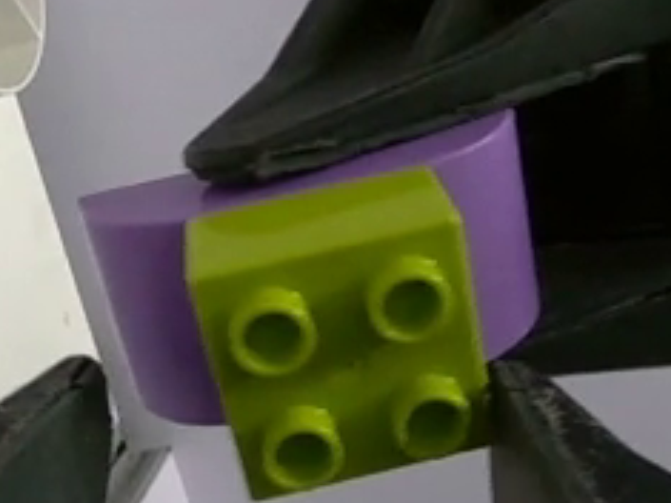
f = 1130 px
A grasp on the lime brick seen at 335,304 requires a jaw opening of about 3.1 centimeters.
